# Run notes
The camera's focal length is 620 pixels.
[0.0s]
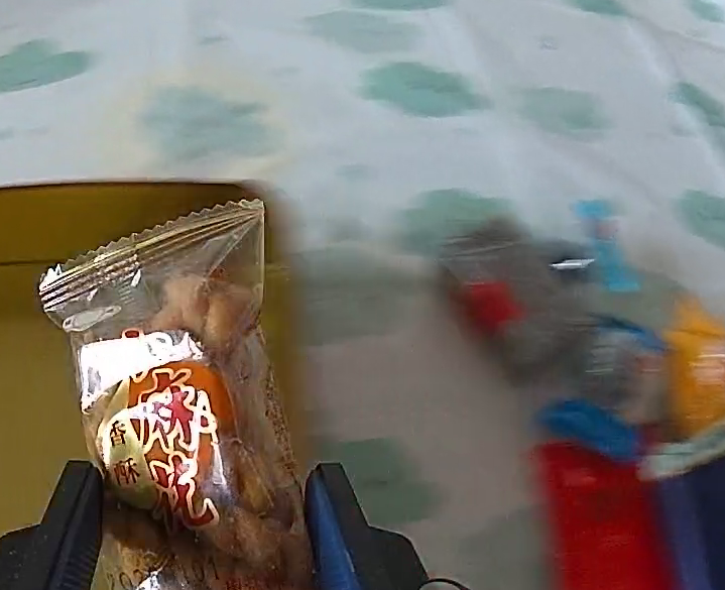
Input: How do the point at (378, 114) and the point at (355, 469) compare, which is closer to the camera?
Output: The point at (355, 469)
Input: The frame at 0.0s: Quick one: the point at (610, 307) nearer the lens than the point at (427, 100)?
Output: Yep
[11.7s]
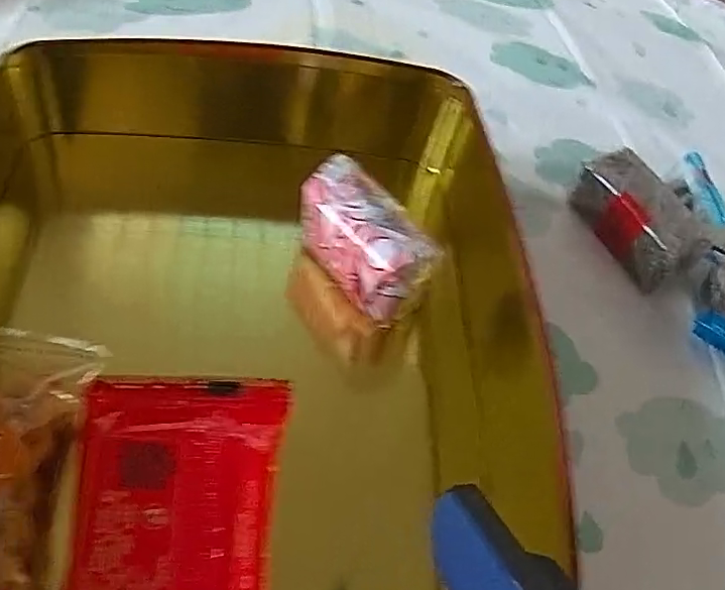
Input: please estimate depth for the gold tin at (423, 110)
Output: 9.4 inches
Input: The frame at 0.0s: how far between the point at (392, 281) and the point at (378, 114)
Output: 3.9 inches
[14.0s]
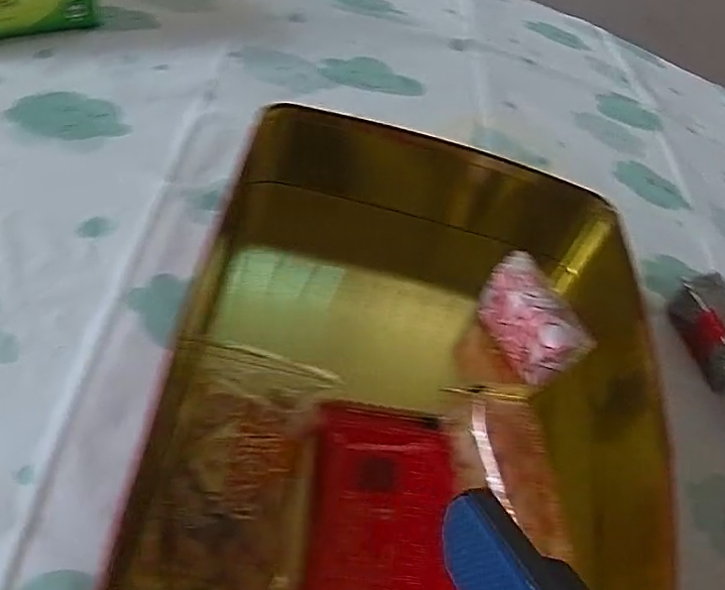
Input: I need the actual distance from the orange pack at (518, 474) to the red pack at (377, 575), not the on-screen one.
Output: 2.3 inches
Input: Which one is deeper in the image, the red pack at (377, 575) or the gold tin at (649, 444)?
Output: The gold tin
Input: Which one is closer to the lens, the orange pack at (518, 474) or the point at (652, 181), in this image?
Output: The orange pack at (518, 474)
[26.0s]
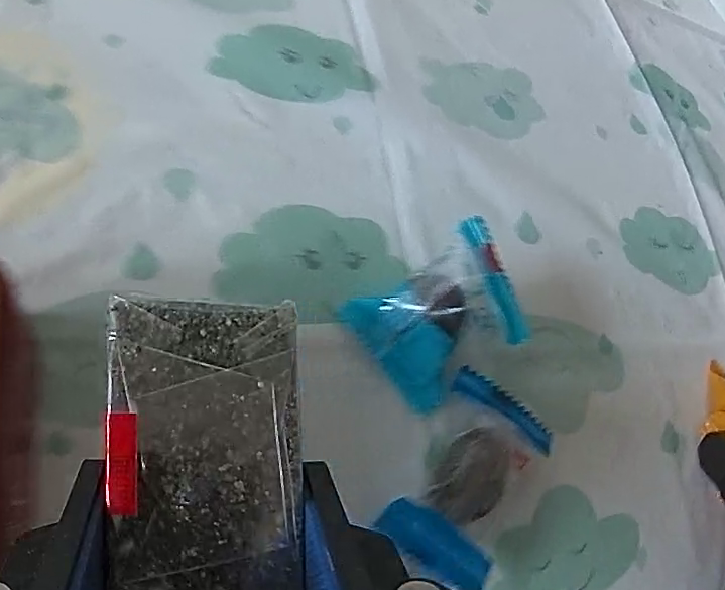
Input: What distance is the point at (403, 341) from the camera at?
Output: 7.7 inches
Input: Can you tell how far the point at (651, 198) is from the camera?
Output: 11.2 inches
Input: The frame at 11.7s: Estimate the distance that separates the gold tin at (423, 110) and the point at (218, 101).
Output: 3.2 inches
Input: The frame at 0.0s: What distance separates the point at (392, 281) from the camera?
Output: 10.0 inches
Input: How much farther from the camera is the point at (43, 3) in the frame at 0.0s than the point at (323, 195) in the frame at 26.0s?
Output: 3.5 inches
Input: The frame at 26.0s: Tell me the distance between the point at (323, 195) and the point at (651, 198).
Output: 6.8 inches
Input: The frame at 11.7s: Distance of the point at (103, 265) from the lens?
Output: 8.0 inches
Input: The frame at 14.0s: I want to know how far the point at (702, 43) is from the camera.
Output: 45.7 inches
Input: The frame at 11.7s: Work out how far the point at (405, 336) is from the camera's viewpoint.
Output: 8.5 inches
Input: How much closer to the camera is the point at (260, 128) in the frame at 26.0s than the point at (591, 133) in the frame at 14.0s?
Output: 8.0 inches
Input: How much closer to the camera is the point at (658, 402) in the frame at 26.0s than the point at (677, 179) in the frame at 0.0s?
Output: 3.9 inches
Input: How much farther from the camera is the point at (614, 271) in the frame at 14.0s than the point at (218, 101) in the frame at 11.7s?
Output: 1.6 inches
